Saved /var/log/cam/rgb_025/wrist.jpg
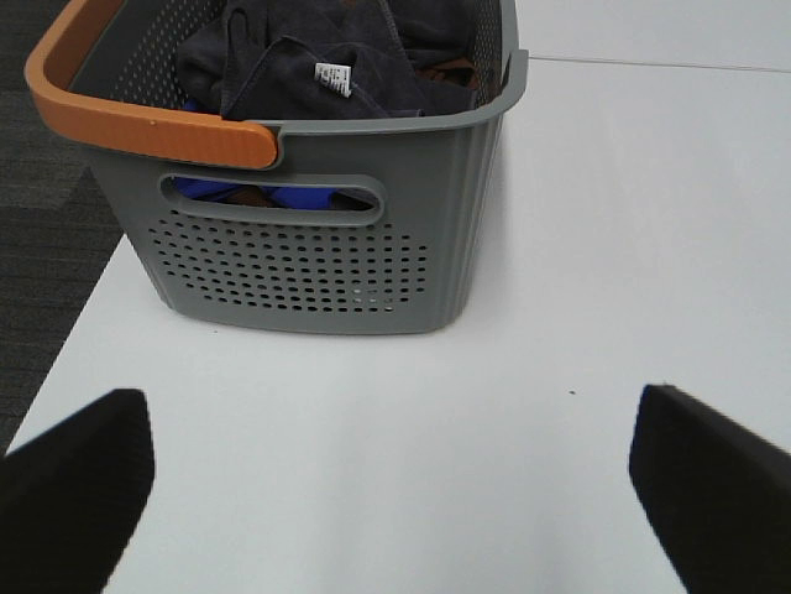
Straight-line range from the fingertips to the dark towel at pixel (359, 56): 40.9 cm.
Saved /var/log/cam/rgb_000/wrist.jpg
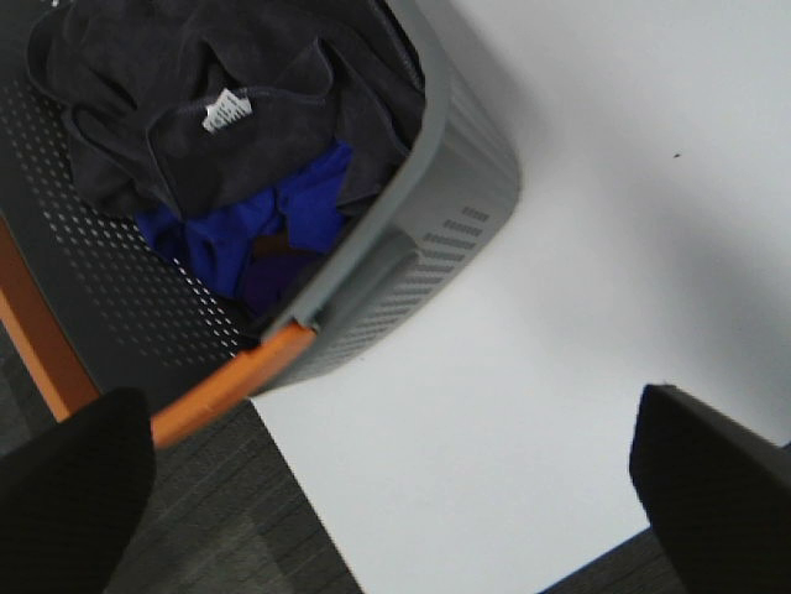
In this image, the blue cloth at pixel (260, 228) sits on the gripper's left.
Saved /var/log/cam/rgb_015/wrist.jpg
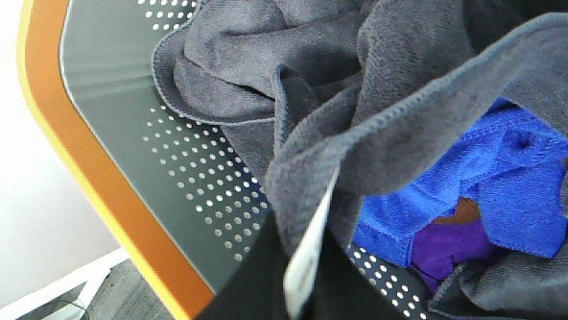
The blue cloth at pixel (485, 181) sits 20.0 cm from the gripper's fingertips.
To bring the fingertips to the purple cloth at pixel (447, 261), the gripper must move 11.6 cm to the right, 14.6 cm down and 18.5 cm forward.
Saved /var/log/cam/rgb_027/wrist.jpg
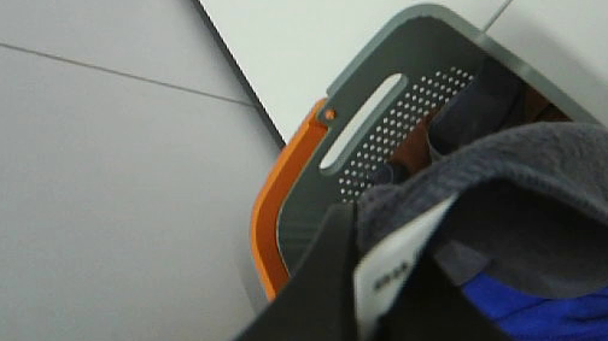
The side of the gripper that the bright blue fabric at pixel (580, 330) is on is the right.
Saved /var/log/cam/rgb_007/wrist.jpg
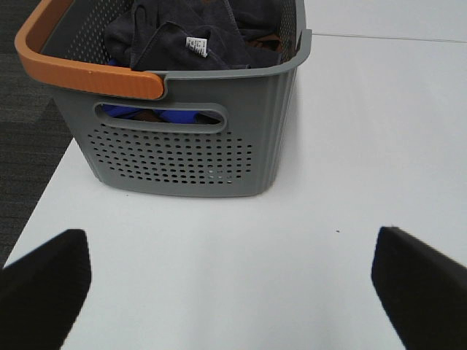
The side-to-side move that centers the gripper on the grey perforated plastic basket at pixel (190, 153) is 3.9 cm to the left.
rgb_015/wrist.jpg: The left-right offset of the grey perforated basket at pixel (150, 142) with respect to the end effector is 9.3 cm to the left.
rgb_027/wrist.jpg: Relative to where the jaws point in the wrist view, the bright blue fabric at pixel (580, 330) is 24.1 cm down.
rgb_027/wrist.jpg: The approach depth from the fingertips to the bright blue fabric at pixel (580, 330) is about 23.5 cm.
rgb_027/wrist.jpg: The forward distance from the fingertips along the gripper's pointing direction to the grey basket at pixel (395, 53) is 34.4 cm.
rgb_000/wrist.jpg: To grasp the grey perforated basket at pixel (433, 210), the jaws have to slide right.
